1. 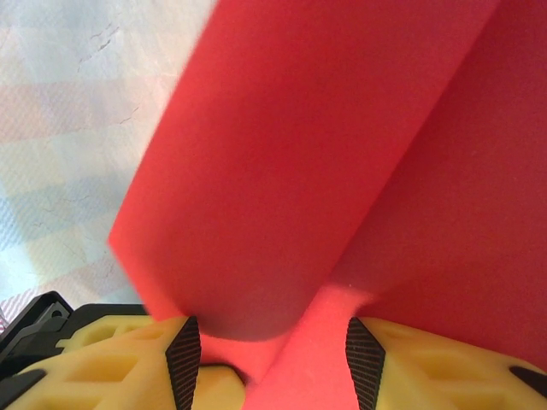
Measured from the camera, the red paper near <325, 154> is 70 millimeters away.
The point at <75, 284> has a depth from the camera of 242 millimeters.
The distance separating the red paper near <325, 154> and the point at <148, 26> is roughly 75 millimeters.
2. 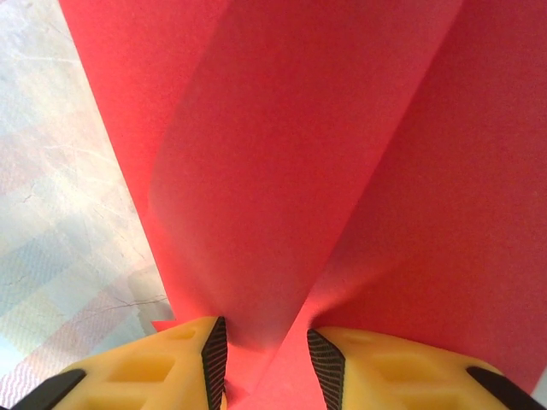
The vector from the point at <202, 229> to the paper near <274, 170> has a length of 26 millimeters.
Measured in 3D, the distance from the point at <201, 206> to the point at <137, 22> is 38 millimeters.
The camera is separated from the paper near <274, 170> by 64 millimeters.
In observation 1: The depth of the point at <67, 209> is 202 millimeters.
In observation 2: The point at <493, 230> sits 54 millimeters from the camera.
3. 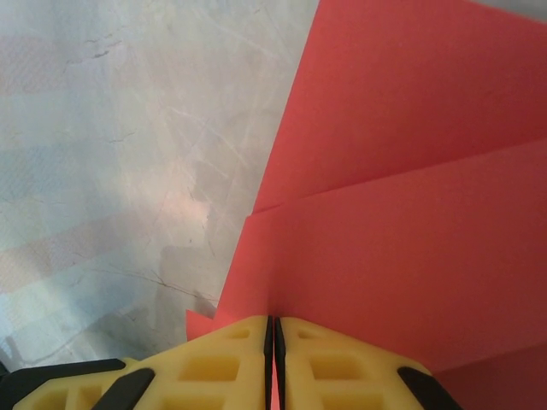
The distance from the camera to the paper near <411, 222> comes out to 63 millimeters.
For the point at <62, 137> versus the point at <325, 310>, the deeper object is the point at <62, 137>.
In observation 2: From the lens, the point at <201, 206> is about 76 millimeters away.
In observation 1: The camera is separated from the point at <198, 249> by 88 millimeters.
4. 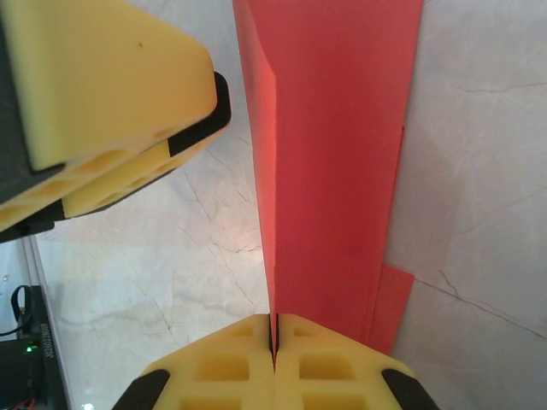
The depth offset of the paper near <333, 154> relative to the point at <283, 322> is 28 millimeters.
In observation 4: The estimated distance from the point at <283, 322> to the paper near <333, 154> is 57 millimeters.
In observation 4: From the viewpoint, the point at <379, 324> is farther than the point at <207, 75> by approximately 27 millimeters.
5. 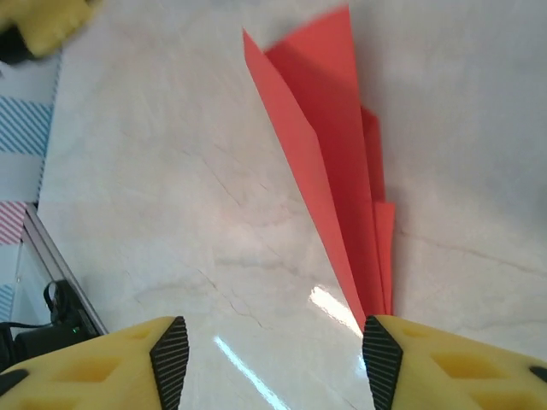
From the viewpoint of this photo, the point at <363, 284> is 174 millimeters away.
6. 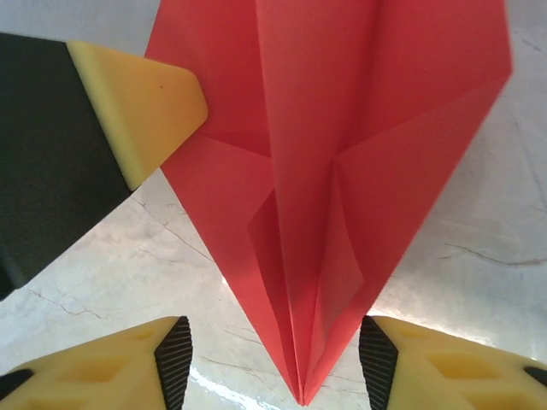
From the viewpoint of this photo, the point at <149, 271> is 165 millimeters away.
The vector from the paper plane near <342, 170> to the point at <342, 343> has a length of 58 millimeters.
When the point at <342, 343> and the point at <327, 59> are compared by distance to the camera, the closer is the point at <327, 59>.
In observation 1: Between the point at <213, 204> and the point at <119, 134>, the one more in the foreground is the point at <213, 204>.
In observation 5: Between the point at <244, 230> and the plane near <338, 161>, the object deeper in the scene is the point at <244, 230>.
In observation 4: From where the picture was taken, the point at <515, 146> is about 81 millimeters away.
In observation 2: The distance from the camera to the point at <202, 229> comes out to 80 millimeters.
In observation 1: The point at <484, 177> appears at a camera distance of 61 millimeters.
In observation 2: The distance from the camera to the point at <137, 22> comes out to 60 millimeters.
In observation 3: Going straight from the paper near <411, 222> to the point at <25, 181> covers 194 millimeters.
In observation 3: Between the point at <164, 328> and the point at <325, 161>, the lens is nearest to the point at <325, 161>.
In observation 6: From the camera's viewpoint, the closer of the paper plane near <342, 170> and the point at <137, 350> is the point at <137, 350>.
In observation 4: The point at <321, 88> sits 114 millimeters from the camera.
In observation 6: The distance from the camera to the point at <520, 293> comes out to 103 millimeters.
